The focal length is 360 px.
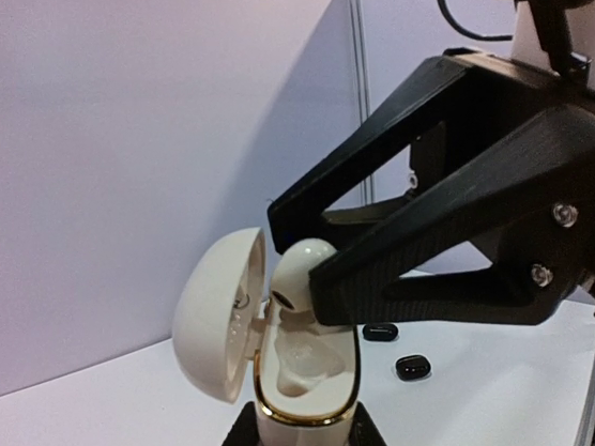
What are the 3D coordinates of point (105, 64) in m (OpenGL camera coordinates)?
(-0.343, 0.284, -0.550)

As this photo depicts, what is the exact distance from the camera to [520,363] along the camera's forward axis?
49.7cm

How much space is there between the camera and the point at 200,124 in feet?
2.32

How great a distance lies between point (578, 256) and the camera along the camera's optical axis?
0.254 feet

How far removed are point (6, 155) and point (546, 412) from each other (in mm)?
894

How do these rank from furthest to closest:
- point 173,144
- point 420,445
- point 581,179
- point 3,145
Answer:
point 173,144 > point 3,145 > point 420,445 > point 581,179

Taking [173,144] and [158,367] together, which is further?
[173,144]

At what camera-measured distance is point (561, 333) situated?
0.55 m

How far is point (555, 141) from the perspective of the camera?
6.7cm

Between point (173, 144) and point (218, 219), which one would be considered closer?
point (173, 144)

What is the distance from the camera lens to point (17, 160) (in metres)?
0.47

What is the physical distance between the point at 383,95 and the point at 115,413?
1.01 meters

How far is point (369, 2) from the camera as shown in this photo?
3.131 feet

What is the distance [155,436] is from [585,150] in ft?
1.75

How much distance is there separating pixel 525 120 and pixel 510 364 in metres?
0.56

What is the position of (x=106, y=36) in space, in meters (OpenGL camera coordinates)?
(-0.346, 0.338, -0.541)

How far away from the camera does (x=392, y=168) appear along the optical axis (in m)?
1.04

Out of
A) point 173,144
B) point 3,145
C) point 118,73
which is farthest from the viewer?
point 173,144

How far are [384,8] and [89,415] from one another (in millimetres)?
1190

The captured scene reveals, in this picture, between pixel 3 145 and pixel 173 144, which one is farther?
pixel 173 144

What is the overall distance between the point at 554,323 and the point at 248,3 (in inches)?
37.93

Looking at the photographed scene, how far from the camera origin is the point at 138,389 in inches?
20.40

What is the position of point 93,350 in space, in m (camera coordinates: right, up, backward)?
(-0.385, -0.238, -0.586)
